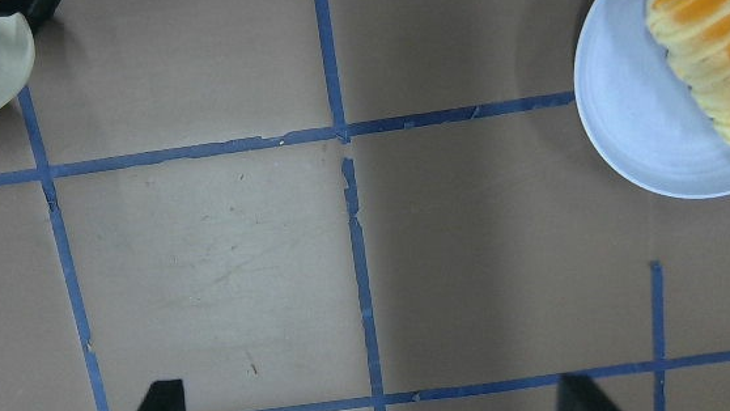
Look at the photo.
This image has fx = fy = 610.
In this image, the depth of the blue plate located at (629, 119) is roughly 18.2 inches.
In this image, the depth of the bread is roughly 16.0 inches.
To center the blue plate on the tool axis, the gripper moves 8.8 inches right and 2.6 inches up.
Aligning the TCP with the bread requires a shift to the right.
